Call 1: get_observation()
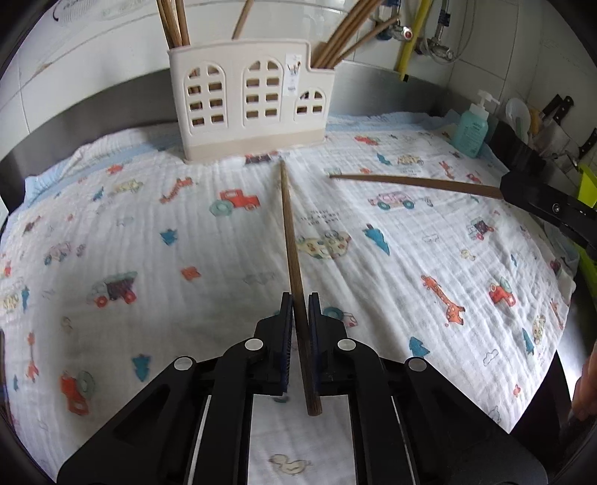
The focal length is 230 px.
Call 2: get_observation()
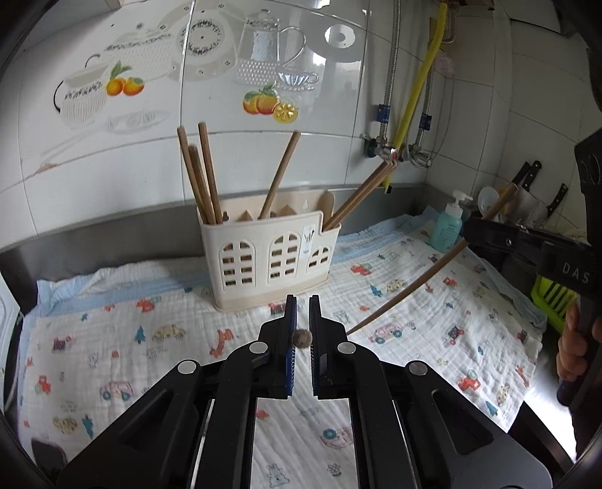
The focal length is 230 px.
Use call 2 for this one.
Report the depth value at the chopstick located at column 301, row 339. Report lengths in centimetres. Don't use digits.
nine centimetres
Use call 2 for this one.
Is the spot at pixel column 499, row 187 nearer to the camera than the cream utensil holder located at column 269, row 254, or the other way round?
the cream utensil holder located at column 269, row 254
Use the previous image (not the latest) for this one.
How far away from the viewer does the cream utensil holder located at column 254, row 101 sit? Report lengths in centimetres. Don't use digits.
twenty-one centimetres
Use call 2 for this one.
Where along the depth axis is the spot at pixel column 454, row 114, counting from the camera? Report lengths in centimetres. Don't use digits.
forty-eight centimetres
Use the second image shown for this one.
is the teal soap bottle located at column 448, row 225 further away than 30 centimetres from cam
yep
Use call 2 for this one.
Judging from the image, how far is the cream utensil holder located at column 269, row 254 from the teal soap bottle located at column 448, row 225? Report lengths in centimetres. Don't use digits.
forty-five centimetres
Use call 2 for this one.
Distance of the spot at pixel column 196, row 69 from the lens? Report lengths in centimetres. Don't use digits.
twenty-four centimetres
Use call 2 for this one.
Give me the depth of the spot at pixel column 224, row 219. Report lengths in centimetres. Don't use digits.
twenty-nine centimetres
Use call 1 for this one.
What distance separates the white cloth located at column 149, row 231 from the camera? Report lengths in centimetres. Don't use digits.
seventeen centimetres
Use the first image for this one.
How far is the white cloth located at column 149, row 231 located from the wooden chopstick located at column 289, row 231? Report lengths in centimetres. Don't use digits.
twelve centimetres
